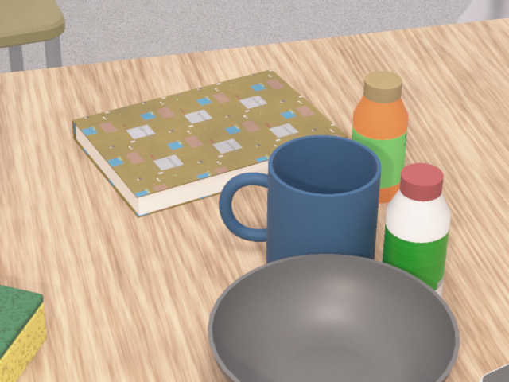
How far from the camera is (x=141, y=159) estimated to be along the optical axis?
1.103 metres

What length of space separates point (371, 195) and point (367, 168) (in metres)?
0.045

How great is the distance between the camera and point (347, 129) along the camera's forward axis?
3.892 feet

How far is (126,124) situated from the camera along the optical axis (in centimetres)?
114.9

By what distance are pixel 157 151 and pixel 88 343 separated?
22.7 cm

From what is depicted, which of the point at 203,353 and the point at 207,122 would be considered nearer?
the point at 203,353

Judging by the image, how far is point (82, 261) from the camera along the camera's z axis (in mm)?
1019

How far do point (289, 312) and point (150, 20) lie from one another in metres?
2.495

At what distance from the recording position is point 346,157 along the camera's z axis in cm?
101.2

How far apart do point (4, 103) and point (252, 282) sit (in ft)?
1.286

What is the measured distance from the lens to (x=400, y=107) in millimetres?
1053

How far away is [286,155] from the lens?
3.292 feet

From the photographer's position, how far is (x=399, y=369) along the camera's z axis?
91.0 cm

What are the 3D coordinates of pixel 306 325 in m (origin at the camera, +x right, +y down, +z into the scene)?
(0.037, 0.096, 0.945)

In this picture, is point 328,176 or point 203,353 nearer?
point 203,353

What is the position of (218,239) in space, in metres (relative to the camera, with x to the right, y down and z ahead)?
(-0.029, 0.038, 1.045)

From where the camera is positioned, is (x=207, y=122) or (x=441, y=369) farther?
(x=207, y=122)
